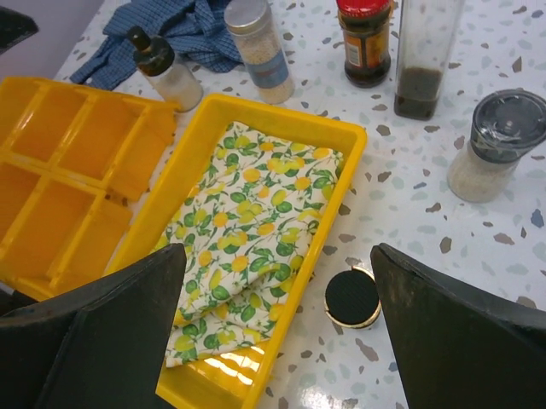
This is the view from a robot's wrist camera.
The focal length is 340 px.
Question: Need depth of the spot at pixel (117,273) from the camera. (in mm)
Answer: 105 mm

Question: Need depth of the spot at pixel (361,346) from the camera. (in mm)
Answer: 378 mm

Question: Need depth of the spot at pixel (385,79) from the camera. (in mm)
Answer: 492 mm

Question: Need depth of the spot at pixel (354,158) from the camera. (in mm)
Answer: 392 mm

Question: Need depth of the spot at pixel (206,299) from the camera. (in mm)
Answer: 385 mm

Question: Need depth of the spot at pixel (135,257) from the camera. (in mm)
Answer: 445 mm

